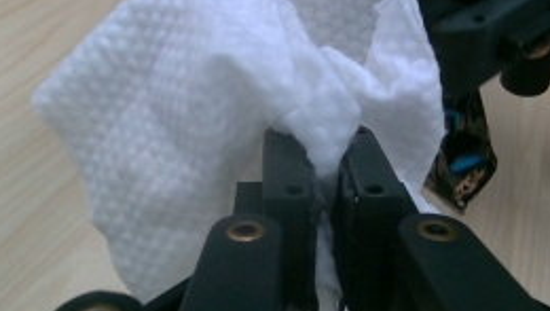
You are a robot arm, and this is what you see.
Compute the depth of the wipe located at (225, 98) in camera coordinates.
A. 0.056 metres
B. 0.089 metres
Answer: B
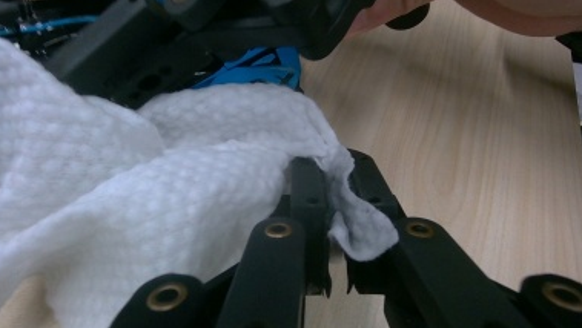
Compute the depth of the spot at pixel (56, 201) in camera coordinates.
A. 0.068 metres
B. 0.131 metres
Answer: A
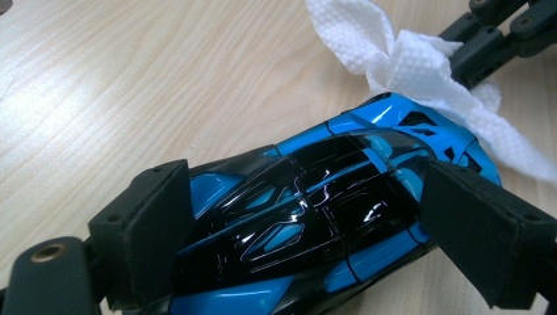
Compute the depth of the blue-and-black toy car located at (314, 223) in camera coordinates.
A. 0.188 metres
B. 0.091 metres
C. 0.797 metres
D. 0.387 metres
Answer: B
